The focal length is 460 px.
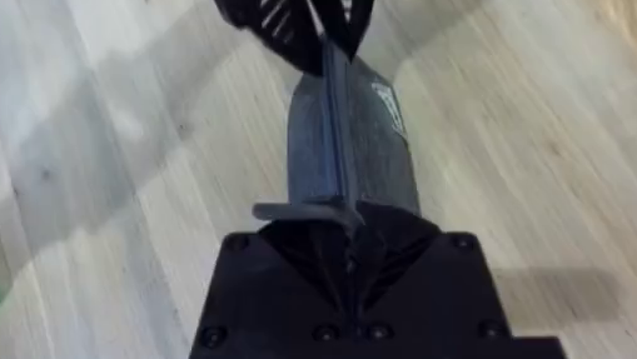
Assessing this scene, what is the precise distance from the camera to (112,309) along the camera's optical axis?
338 millimetres

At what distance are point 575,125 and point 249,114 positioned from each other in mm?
232

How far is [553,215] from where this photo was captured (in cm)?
29.3

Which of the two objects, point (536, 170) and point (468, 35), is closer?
point (536, 170)

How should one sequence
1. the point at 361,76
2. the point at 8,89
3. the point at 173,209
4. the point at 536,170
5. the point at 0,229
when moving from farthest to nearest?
the point at 8,89, the point at 0,229, the point at 173,209, the point at 536,170, the point at 361,76

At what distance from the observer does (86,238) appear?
0.35 metres

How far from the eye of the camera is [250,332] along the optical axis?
13.1 cm

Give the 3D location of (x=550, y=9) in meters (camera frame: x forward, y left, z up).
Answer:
(0.321, -0.168, 0.124)

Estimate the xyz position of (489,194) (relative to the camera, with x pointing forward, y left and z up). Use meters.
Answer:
(0.304, -0.116, -0.010)

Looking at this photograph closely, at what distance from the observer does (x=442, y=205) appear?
1.010 feet

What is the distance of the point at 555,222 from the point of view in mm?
292

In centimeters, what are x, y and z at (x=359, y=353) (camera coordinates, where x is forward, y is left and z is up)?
(11.2, -1.0, -4.3)

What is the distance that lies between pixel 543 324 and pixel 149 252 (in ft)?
0.90

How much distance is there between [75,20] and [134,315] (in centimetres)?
25.0

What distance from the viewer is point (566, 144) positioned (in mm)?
300

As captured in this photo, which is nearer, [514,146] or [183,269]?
[514,146]

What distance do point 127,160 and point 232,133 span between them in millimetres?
85

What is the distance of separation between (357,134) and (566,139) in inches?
6.39

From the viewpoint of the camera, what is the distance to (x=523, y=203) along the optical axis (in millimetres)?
298

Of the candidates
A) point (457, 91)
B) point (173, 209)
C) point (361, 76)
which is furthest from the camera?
point (173, 209)

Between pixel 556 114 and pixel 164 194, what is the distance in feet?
0.94

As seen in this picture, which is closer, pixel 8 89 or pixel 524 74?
pixel 524 74

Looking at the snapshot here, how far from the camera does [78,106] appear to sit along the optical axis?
14.90 inches
